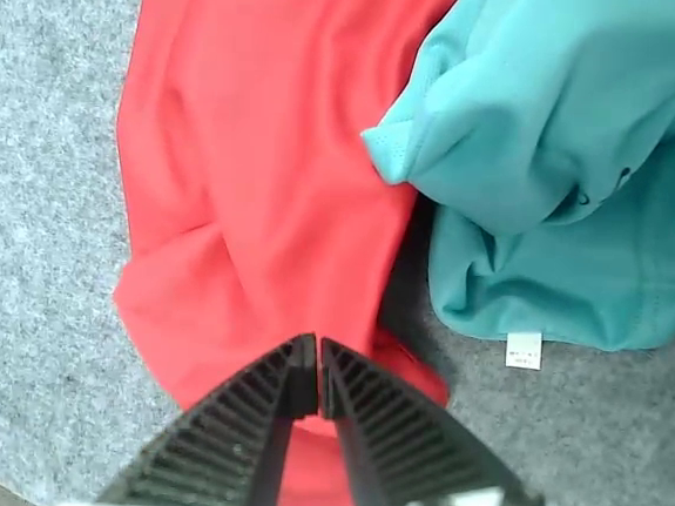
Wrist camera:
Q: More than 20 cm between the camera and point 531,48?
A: no
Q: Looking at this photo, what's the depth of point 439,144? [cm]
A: 14.0
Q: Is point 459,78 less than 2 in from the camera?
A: no
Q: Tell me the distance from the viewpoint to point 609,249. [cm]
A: 19.7
